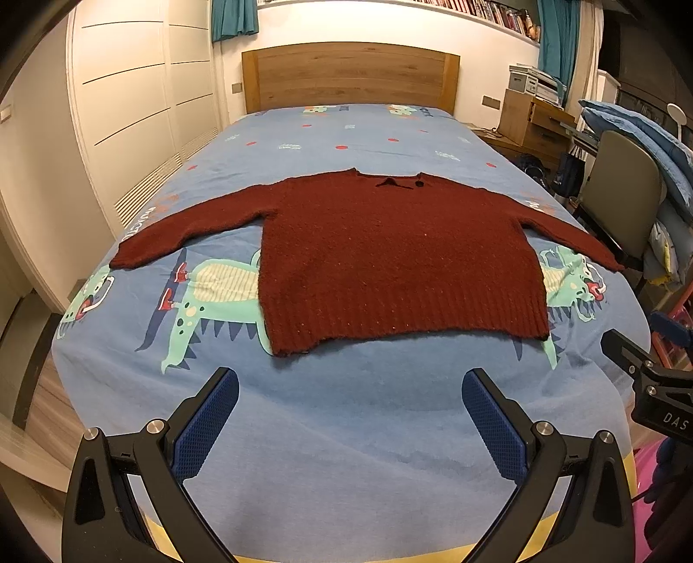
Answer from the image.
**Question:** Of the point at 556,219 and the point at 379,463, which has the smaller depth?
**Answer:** The point at 379,463

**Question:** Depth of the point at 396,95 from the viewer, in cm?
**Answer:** Around 154.2 cm

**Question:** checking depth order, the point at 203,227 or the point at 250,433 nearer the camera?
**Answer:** The point at 250,433

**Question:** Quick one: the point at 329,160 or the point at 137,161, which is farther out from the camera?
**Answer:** The point at 137,161

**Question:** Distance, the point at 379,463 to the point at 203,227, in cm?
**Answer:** Around 48.4 cm

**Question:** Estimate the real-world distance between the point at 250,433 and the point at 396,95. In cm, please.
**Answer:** Around 208.5 cm

